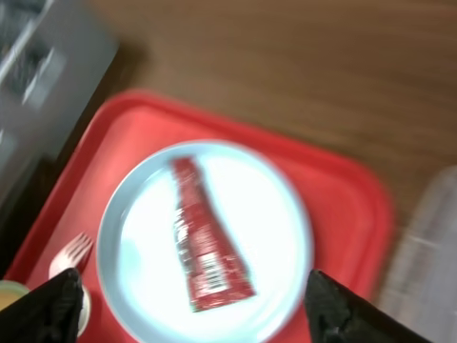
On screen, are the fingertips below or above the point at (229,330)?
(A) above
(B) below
A
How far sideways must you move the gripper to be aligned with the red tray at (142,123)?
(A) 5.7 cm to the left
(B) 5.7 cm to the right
A
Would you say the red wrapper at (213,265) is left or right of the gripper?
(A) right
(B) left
A
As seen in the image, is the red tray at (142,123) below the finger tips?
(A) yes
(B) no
B
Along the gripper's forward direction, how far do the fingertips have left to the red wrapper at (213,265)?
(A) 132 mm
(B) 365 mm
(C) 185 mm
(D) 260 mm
A
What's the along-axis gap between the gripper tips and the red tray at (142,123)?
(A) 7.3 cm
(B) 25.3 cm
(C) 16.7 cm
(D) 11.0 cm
B
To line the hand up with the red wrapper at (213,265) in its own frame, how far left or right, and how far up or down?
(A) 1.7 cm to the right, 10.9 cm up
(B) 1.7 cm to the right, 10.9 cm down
B
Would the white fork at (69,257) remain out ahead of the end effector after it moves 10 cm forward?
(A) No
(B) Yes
B
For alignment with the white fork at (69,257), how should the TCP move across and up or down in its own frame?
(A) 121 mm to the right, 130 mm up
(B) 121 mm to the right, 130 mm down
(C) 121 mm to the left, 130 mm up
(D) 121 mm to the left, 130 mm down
D
